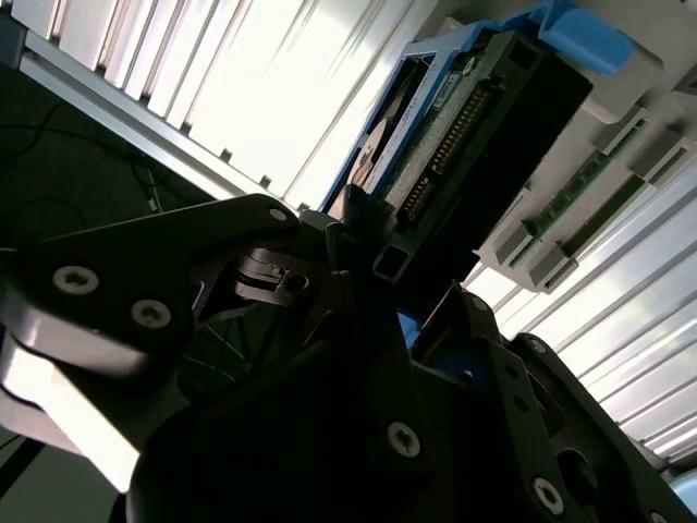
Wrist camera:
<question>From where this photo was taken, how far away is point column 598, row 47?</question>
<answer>10.0 cm</answer>
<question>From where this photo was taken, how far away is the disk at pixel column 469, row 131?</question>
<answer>11.4 cm</answer>
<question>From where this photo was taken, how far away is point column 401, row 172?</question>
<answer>14.2 cm</answer>
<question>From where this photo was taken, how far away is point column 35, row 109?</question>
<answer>125.8 cm</answer>
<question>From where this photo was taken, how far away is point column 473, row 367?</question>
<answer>10.0 cm</answer>
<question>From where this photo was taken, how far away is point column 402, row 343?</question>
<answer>8.7 cm</answer>
